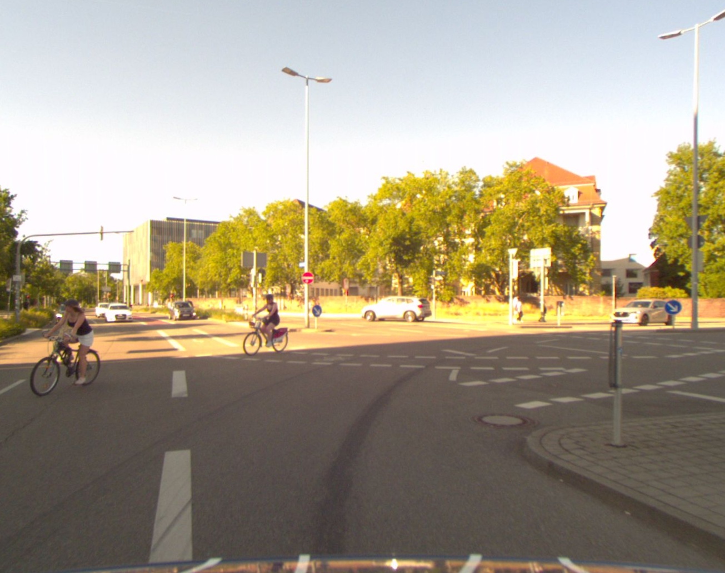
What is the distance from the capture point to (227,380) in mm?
9969

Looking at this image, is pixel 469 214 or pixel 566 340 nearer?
pixel 566 340

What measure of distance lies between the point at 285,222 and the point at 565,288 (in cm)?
4216

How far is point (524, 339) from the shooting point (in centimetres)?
1837

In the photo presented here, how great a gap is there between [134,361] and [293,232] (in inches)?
2622

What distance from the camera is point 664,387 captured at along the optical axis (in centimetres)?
953

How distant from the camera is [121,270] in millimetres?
71642

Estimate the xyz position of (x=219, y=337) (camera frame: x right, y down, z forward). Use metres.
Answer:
(-6.44, 2.24, 21.79)

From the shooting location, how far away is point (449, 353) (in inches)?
578

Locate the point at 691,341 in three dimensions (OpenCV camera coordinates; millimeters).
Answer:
(10447, 1809, 17631)

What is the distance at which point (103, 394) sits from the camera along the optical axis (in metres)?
8.51

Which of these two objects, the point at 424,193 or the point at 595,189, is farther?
the point at 595,189

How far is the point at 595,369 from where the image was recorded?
11.5m

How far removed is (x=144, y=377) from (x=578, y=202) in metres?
73.9

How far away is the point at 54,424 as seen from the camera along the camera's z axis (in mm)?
6531

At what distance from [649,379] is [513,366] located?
264 centimetres

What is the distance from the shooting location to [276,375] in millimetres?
10728

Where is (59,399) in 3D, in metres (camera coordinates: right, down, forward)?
(-5.29, 1.96, 8.19)

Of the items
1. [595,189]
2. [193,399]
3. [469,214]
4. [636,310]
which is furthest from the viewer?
[595,189]

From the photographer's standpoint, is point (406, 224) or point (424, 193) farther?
point (424, 193)

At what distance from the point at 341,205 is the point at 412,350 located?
2311 inches

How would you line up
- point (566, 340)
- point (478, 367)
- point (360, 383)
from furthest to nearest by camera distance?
point (566, 340) > point (478, 367) > point (360, 383)

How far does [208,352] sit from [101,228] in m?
16.7
